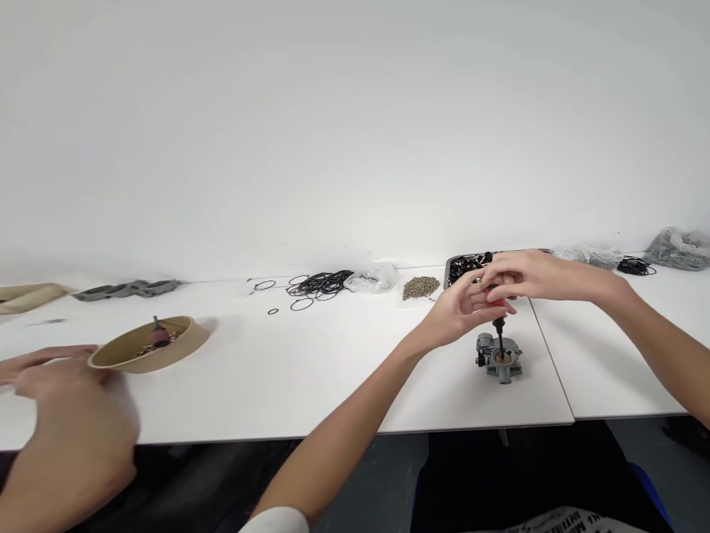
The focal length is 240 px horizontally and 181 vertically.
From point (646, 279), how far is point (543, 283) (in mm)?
542

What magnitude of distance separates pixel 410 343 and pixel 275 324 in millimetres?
527

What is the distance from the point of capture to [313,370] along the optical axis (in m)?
0.630

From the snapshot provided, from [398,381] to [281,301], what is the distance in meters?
0.578

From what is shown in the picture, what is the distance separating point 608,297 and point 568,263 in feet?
0.176

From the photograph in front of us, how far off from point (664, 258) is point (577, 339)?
429 millimetres

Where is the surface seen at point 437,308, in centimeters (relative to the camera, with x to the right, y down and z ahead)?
(8.4, 6.4, 25.7)

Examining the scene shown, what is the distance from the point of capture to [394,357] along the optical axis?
273 millimetres

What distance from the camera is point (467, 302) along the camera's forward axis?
274 mm

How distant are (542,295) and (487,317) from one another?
2.79 inches

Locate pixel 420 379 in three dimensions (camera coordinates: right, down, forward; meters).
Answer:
(0.100, 0.252, 0.395)

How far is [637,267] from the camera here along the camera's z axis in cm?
36.2

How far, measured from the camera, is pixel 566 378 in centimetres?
27.5

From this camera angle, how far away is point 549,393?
272 millimetres

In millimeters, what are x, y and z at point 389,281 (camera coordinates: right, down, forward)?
(86, 56, 679)

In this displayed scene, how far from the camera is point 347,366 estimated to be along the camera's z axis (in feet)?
1.956

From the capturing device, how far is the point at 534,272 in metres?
0.180

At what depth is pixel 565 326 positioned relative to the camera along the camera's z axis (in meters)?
0.340
